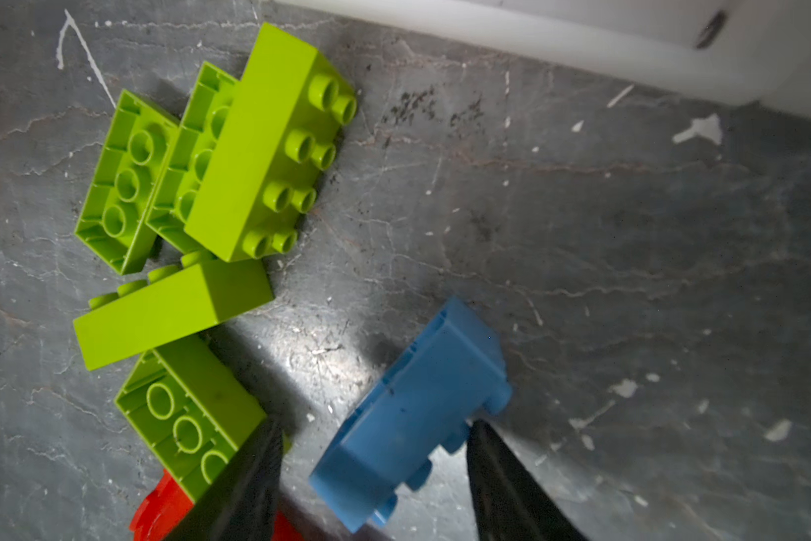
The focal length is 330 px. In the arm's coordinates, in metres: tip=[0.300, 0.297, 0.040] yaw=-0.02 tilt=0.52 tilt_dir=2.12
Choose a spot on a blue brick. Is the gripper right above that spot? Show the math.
Blue brick: at (410, 410)
Going straight down, the gripper lands at: (373, 433)
Error right in the picture ≈ 0.011 m
Error up in the picture ≈ 0.009 m
Picture right, in the arm's axes = (cos(yaw), sin(yaw)) = (cos(-0.02), sin(-0.02)) = (1.000, -0.020)
Picture up, in the arm's axes = (-sin(yaw), cos(yaw)) = (0.020, 1.000)
Move = error right * picture right + error up * picture up = 0.011 * (1.000, -0.020) + 0.009 * (0.020, 1.000) = (0.011, 0.009) m
Target = tip + move = (0.300, 0.297) + (0.011, 0.009) = (0.311, 0.306) m
Length of the move = sqrt(0.011^2 + 0.009^2) = 0.014 m
Lined up (within 0.02 m)? 0.014 < 0.02, so yes
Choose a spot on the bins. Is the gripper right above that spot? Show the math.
Bins: at (487, 18)
Going straight down, the gripper lands at: (373, 433)
Error right in the picture ≈ 0.030 m
Error up in the picture ≈ 0.100 m
Picture right, in the arm's axes = (cos(yaw), sin(yaw)) = (cos(-0.02), sin(-0.02)) = (1.000, -0.020)
Picture up, in the arm's axes = (-sin(yaw), cos(yaw)) = (0.020, 1.000)
Move = error right * picture right + error up * picture up = 0.030 * (1.000, -0.020) + 0.100 * (0.020, 1.000) = (0.032, 0.099) m
Target = tip + move = (0.300, 0.297) + (0.032, 0.099) = (0.332, 0.396) m
Length of the move = sqrt(0.032^2 + 0.099^2) = 0.104 m
Lined up (within 0.02 m)? 0.104 >= 0.02, so no
